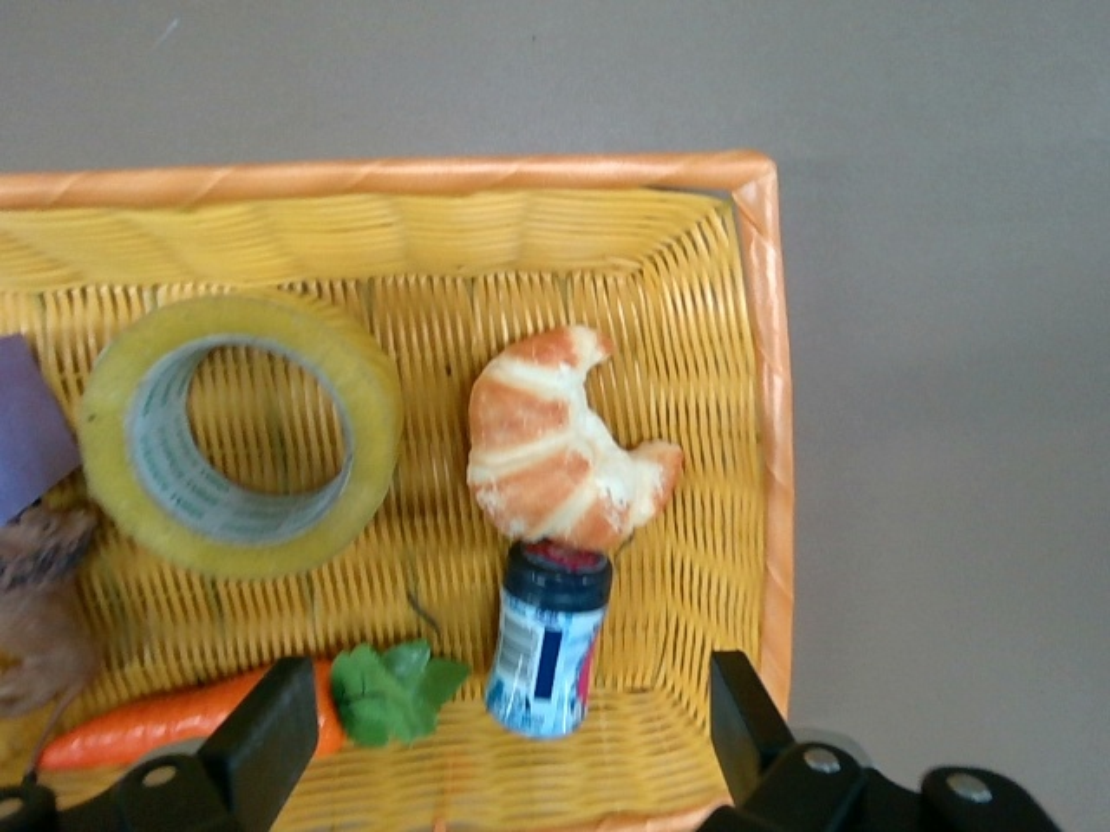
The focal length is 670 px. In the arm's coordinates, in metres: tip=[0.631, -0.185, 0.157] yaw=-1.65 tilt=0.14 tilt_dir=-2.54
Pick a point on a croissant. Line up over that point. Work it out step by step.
Croissant: pixel (548, 475)
Spot straight below the gripper: (504, 507)
Offset right in the image ~ 0.018 m
Offset up in the image ~ 0.012 m
Image right, in the arm's axes = (cos(yaw), sin(yaw)) = (cos(-1.65), sin(-1.65)) = (-0.079, -0.997)
Image up, in the arm's axes = (-sin(yaw), cos(yaw)) = (0.997, -0.079)
Move = offset right * image right + offset up * image up = 0.018 * (-0.079, -0.997) + 0.012 * (0.997, -0.079) = (0.011, -0.019) m
Target = tip + move = (0.631, -0.185) + (0.011, -0.019) = (0.642, -0.204) m
Length of the move = sqrt(0.011**2 + (-0.019)**2) = 0.022 m
Lined up to begin with (within 0.02 m)? 0.022 >= 0.02, so no
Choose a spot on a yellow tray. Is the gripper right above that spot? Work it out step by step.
Yellow tray: pixel (457, 255)
Spot straight below the gripper: (504, 507)
Offset right in the image ~ -0.015 m
Offset up in the image ~ 0.099 m
Image right, in the arm's axes = (cos(yaw), sin(yaw)) = (cos(-1.65), sin(-1.65)) = (-0.079, -0.997)
Image up, in the arm's axes = (-sin(yaw), cos(yaw)) = (0.997, -0.079)
Move = offset right * image right + offset up * image up = -0.015 * (-0.079, -0.997) + 0.099 * (0.997, -0.079) = (0.100, 0.007) m
Target = tip + move = (0.631, -0.185) + (0.100, 0.007) = (0.731, -0.178) m
Length of the move = sqrt(0.100**2 + 0.007**2) = 0.100 m
Lined up (within 0.02 m)? 0.100 >= 0.02, so no
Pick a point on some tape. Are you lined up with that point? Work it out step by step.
Tape: pixel (148, 472)
Spot straight below the gripper: (504, 507)
Offset right in the image ~ -0.134 m
Offset up in the image ~ 0.020 m
Image right, in the arm's axes = (cos(yaw), sin(yaw)) = (cos(-1.65), sin(-1.65)) = (-0.079, -0.997)
Image up, in the arm's axes = (-sin(yaw), cos(yaw)) = (0.997, -0.079)
Move = offset right * image right + offset up * image up = -0.134 * (-0.079, -0.997) + 0.020 * (0.997, -0.079) = (0.031, 0.132) m
Target = tip + move = (0.631, -0.185) + (0.031, 0.132) = (0.662, -0.053) m
Length of the move = sqrt(0.031**2 + 0.132**2) = 0.136 m
Lined up (within 0.02 m)? 0.136 >= 0.02, so no
